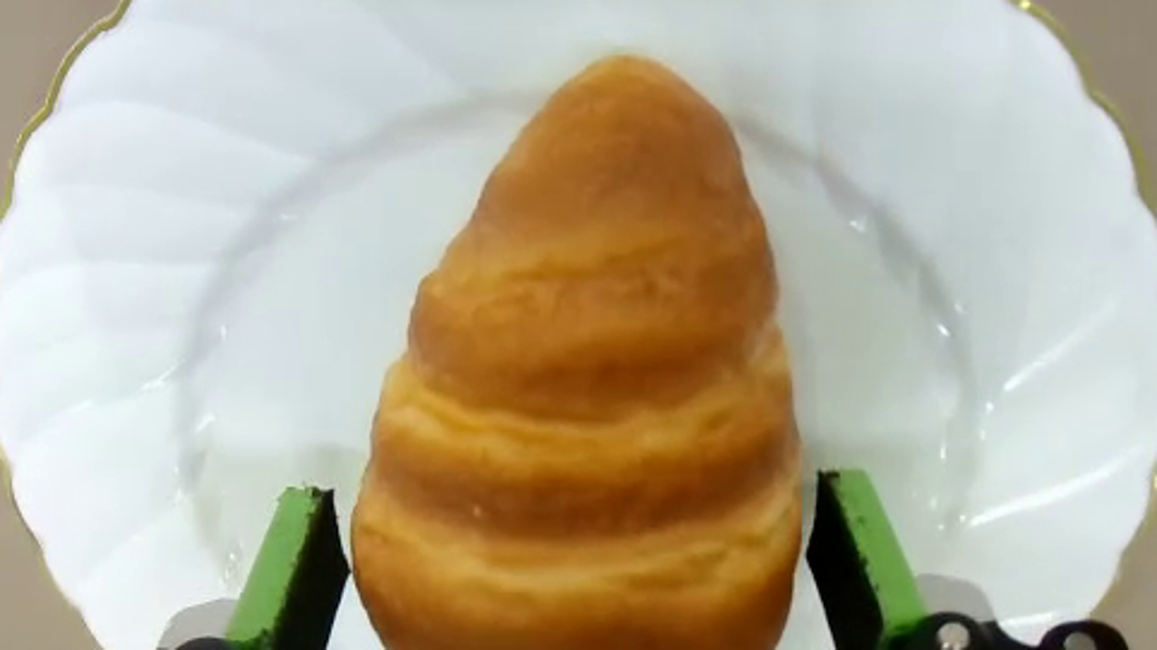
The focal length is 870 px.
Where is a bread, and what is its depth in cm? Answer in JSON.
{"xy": [586, 440], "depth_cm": 10.2}
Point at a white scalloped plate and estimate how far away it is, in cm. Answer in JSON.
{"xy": [248, 152], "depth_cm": 11.9}
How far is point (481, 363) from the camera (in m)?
0.106
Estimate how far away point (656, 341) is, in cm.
10.0
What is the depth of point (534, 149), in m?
0.104
